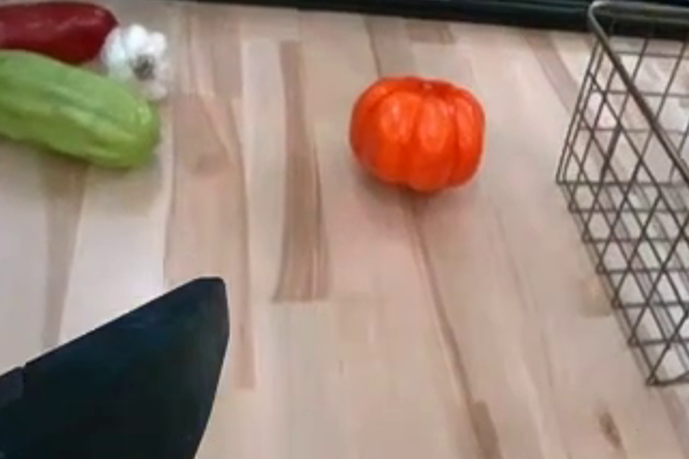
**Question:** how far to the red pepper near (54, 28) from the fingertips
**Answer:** Approximately 42.1cm

